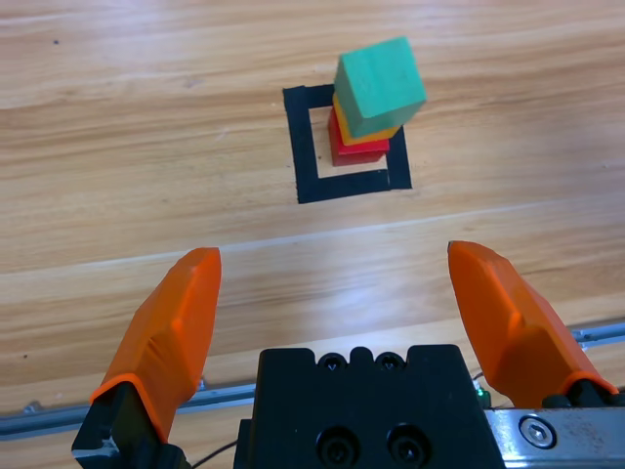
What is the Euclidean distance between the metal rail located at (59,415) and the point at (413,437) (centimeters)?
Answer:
approx 34.7 cm
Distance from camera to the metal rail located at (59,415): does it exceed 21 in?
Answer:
no
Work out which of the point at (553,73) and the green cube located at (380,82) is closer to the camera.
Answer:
It's the green cube located at (380,82).
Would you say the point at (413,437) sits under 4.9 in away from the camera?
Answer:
yes
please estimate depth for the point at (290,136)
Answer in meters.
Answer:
About 0.338 m.
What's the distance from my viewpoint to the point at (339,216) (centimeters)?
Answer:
Around 33.7 cm.
